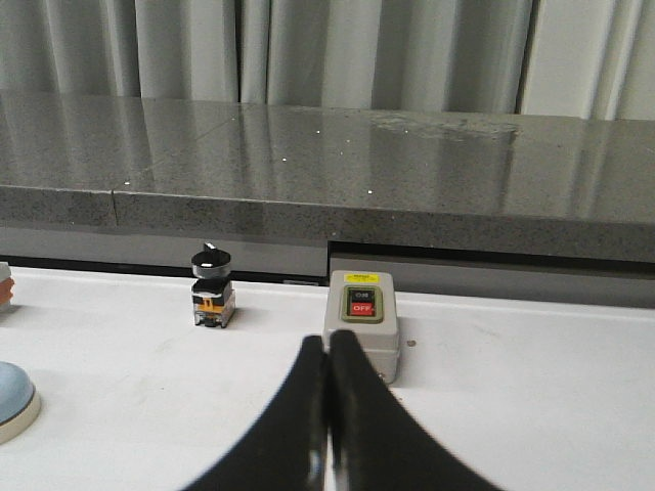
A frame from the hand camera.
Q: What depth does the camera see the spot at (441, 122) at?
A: 37.6 inches
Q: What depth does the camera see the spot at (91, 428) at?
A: 13.7 inches
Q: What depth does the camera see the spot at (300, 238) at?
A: 20.6 inches
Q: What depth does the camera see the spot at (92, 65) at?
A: 45.8 inches
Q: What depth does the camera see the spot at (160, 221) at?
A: 20.6 inches
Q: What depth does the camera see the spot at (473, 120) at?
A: 38.4 inches
